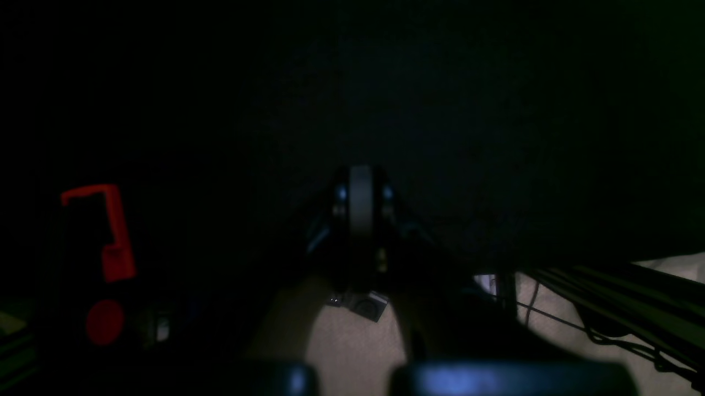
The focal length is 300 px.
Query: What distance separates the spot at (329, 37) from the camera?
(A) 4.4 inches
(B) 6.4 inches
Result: B
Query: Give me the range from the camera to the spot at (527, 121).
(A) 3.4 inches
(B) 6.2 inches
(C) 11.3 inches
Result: B
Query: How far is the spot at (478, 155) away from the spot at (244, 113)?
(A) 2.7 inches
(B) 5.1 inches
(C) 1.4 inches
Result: B
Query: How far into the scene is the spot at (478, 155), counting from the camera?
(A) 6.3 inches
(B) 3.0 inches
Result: A
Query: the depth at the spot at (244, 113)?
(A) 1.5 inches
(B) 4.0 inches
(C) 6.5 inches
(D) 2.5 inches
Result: C
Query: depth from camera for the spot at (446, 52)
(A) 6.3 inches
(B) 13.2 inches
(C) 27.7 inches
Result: A
